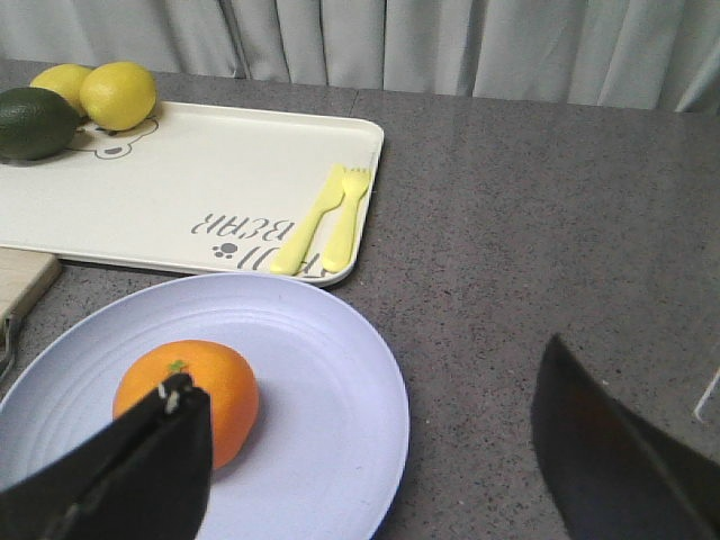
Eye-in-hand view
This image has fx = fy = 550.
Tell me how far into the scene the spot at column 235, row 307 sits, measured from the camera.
38.9cm.
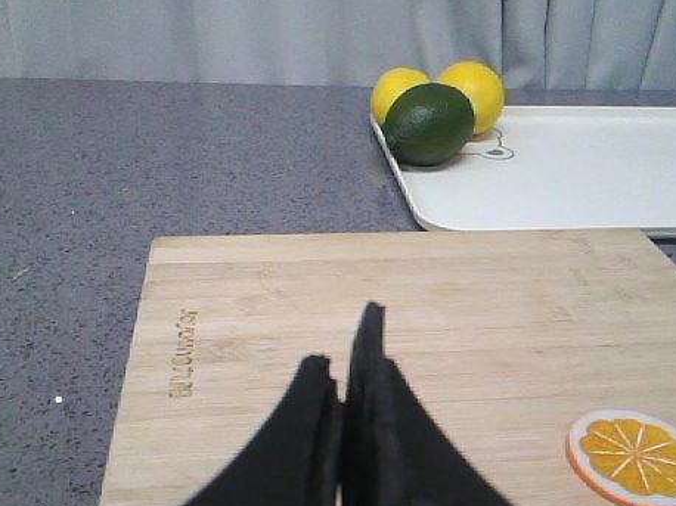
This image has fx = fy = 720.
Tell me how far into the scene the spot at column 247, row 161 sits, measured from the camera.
61.6cm.
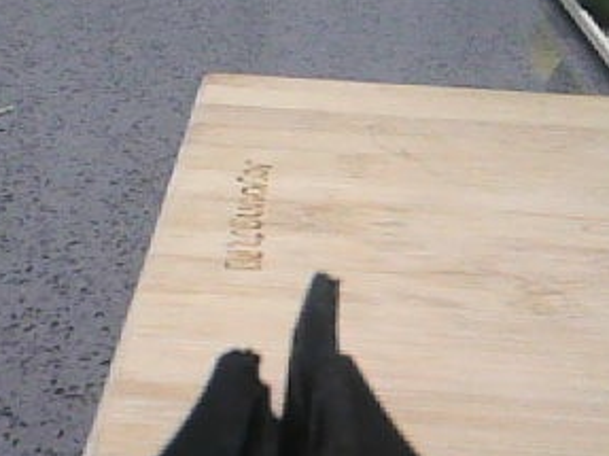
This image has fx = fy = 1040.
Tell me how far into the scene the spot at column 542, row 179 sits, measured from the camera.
33.8cm.
